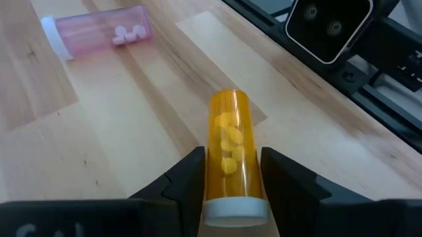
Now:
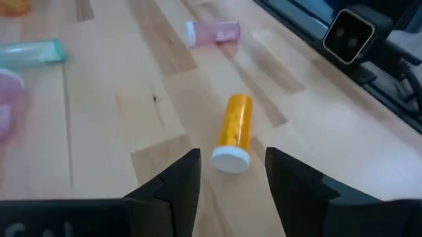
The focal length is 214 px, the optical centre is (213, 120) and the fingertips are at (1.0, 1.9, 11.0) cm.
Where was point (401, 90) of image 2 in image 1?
[416, 105]
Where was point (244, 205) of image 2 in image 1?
out of view
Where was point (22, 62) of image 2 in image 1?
out of view
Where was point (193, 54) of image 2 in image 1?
[71, 74]
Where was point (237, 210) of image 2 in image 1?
out of view
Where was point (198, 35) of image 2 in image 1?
[75, 38]
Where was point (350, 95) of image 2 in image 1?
[335, 117]
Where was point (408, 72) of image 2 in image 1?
out of view
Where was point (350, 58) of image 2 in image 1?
[332, 56]
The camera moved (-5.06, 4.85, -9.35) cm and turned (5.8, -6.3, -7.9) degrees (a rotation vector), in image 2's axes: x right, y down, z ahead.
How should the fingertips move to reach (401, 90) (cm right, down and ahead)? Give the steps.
Same point in image 1: (416, 105)
Lens distortion: small
Corrected for the turn = (416, 105) rotated by (-5.8, 6.3, 7.9) degrees = (466, 160)
Disparity in y = 160 - 90 = 70 px
Pixels from centre = 160 - 120 = 40 px
Depth = (focal length * move down - pixels from centre * move ahead) / disparity = (214 * 4.85 - 40 * (-9.35)) / 70 = (1037.9 - (-374)) / 70 = 1411.9 / 70 = 20.2 cm
Right of the camera ~ 18.0 cm
Down from the camera ~ -2.9 cm
From the fingertips = (right, down, depth) - fingertips = (18.0, -2.9, 20.2) - (1.0, 1.9, 11.0) = (17.0, -4.8, 9.2) cm
Between the fingers? no
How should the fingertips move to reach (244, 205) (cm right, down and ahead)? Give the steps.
Same point in image 1: out of view, so can't triangulate
Depth ~ 14.4 cm
Right of the camera = (x - centre x) * depth / focal length = (244 - 213) * 14.4 / 214 = 2.1 cm
Down from the camera = (y - centre y) * depth / focal length = (205 - 120) * 14.4 / 214 = 5.7 cm
From the fingertips = (right, down, depth) - fingertips = (2.1, 5.7, 14.4) - (1.0, 1.9, 11.0) = (1.1, 3.8, 3.4) cm
Between the fingers? no
